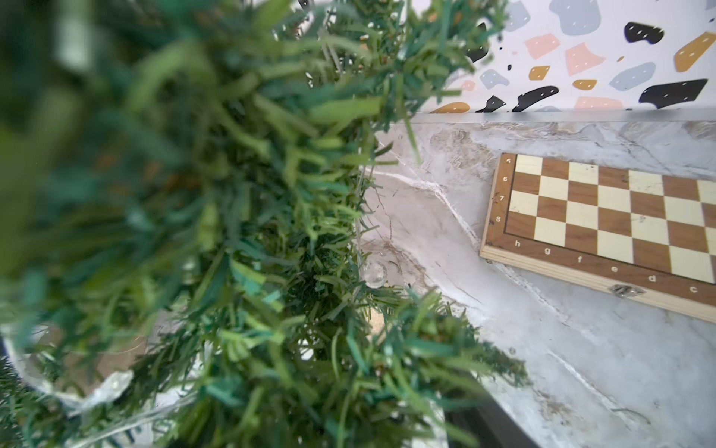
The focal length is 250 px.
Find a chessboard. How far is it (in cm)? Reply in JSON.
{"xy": [615, 230], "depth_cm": 23.8}
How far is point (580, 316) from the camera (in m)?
0.239
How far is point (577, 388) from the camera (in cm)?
21.6
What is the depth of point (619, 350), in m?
0.222
